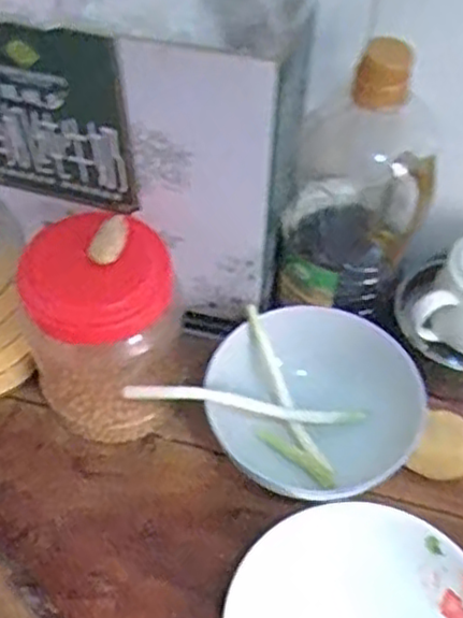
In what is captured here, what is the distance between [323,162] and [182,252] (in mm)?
142

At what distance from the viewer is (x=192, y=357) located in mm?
705

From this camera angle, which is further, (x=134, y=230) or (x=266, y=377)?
(x=266, y=377)

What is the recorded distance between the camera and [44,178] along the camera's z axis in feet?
2.06

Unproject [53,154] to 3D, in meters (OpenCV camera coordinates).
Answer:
(-0.140, -0.121, 0.597)

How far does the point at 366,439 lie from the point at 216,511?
14.2cm

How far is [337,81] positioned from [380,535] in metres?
0.36

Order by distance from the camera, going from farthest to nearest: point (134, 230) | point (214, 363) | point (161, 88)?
point (214, 363) → point (134, 230) → point (161, 88)

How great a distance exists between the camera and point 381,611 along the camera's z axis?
0.58 meters

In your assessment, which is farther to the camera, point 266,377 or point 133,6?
point 266,377

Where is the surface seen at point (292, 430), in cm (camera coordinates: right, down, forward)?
(5.2, 10.3, 63.9)

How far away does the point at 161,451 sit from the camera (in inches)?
26.44

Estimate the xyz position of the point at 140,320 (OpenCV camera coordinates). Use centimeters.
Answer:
(-6.8, 0.9, 56.1)

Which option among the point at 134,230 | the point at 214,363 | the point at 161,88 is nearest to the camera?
the point at 161,88

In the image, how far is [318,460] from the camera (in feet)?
2.05

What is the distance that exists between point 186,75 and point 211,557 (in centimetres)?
37.5

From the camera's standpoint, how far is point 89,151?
587mm

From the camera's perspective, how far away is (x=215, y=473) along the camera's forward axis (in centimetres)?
65.6

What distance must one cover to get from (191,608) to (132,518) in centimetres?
9.2

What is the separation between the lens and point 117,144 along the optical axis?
1.887 feet

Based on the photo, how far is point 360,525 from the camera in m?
0.59

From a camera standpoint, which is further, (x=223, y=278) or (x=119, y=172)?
(x=223, y=278)

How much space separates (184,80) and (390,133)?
22.1cm
